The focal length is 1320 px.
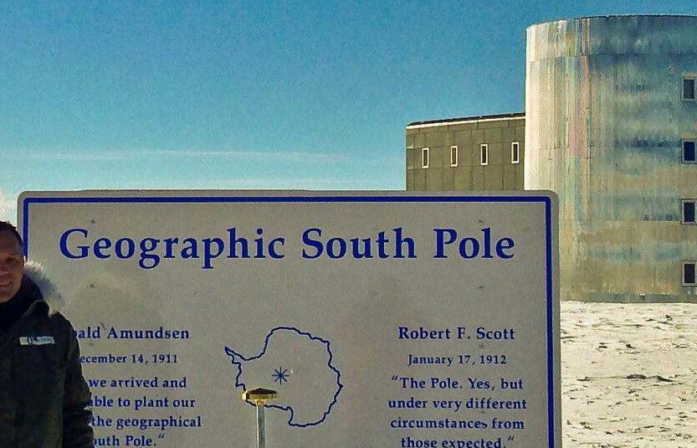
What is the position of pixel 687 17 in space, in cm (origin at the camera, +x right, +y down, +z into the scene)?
(883, -536, 3470)

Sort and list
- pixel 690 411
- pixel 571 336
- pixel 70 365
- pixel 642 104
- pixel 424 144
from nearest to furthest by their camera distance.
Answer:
pixel 70 365 < pixel 690 411 < pixel 571 336 < pixel 642 104 < pixel 424 144

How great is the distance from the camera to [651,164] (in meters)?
34.8

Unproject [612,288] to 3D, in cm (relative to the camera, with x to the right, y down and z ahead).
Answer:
(706, 172, 3511)

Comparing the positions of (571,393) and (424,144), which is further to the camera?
(424,144)

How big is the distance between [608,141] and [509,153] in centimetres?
634

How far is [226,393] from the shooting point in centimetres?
586

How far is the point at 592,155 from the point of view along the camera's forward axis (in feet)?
115

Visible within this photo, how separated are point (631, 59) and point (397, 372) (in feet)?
99.3

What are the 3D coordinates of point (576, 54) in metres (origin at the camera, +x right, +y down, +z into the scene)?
(6.04, -4.45, 35.30)

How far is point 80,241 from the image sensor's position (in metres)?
5.93

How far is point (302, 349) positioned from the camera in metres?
5.84

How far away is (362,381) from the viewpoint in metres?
5.79

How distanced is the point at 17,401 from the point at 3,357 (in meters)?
0.16

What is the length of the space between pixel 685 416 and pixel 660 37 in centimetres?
2095

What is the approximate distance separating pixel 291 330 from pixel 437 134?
37749 mm

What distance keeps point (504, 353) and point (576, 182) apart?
30.1 m

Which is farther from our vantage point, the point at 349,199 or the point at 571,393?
the point at 571,393

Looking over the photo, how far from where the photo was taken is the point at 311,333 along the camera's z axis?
19.2 ft

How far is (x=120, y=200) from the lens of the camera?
5926 millimetres

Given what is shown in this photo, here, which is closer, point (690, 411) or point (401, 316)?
point (401, 316)

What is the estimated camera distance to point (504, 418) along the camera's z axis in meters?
5.74

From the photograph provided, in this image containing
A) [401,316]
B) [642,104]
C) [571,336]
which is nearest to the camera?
[401,316]
